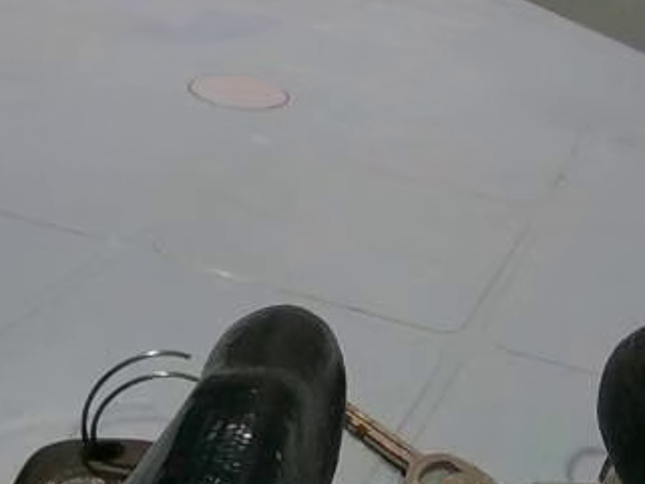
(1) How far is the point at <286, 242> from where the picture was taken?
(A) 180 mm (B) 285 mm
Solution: (B) 285 mm
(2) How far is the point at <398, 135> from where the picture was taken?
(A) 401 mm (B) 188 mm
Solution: (A) 401 mm
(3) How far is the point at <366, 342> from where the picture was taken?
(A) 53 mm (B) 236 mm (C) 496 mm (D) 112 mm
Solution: (B) 236 mm
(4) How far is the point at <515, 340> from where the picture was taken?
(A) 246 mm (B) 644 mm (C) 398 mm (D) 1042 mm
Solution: (A) 246 mm
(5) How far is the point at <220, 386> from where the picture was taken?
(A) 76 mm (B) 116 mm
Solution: (A) 76 mm
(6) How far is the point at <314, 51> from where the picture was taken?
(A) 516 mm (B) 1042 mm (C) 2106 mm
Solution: (A) 516 mm
